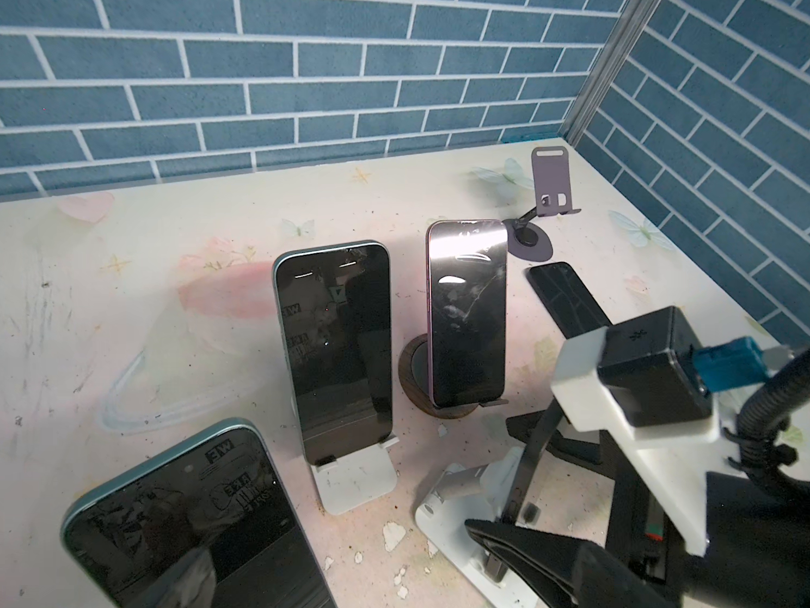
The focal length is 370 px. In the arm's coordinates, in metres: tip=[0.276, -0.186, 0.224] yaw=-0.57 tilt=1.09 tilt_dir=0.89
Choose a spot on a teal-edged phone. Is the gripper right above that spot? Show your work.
Teal-edged phone: at (199, 531)
Where the gripper would land: (331, 592)
Gap right in the picture ~ -0.066 m
Gap up in the picture ~ 0.014 m
Picture right, in the arm's axes = (cos(yaw), sin(yaw)) = (cos(-0.57), sin(-0.57)) = (0.842, -0.540)
Picture up, in the arm's axes = (-sin(yaw), cos(yaw)) = (0.540, 0.842)
Move = gap right * picture right + gap up * picture up = -0.066 * (0.842, -0.540) + 0.014 * (0.540, 0.842) = (-0.048, 0.047) m
New position = tip + move = (0.276, -0.186) + (-0.048, 0.047) = (0.228, -0.139) m
Distance to move = sqrt((-0.048)**2 + 0.047**2) = 0.067 m
Lined up (within 0.02 m)? 0.067 >= 0.02, so no
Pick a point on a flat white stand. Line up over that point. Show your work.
Flat white stand: at (355, 485)
Where the gripper would land: (331, 592)
Gap right in the picture ~ 0.012 m
Gap up in the picture ~ 0.069 m
Picture right, in the arm's axes = (cos(yaw), sin(yaw)) = (cos(-0.57), sin(-0.57)) = (0.842, -0.540)
Picture up, in the arm's axes = (-sin(yaw), cos(yaw)) = (0.540, 0.842)
Move = gap right * picture right + gap up * picture up = 0.012 * (0.842, -0.540) + 0.069 * (0.540, 0.842) = (0.047, 0.052) m
New position = tip + move = (0.276, -0.186) + (0.047, 0.052) = (0.323, -0.134) m
Distance to move = sqrt(0.047**2 + 0.052**2) = 0.070 m
Lined up to begin with (within 0.02 m)? 0.070 >= 0.02, so no
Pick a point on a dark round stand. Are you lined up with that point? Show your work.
Dark round stand: at (416, 377)
Where the gripper would land: (331, 592)
Gap right in the picture ~ 0.064 m
Gap up in the picture ~ 0.166 m
Picture right, in the arm's axes = (cos(yaw), sin(yaw)) = (cos(-0.57), sin(-0.57)) = (0.842, -0.540)
Picture up, in the arm's axes = (-sin(yaw), cos(yaw)) = (0.540, 0.842)
Move = gap right * picture right + gap up * picture up = 0.064 * (0.842, -0.540) + 0.166 * (0.540, 0.842) = (0.144, 0.105) m
New position = tip + move = (0.276, -0.186) + (0.144, 0.105) = (0.420, -0.081) m
Distance to move = sqrt(0.144**2 + 0.105**2) = 0.178 m
Lined up (within 0.02 m)? 0.178 >= 0.02, so no
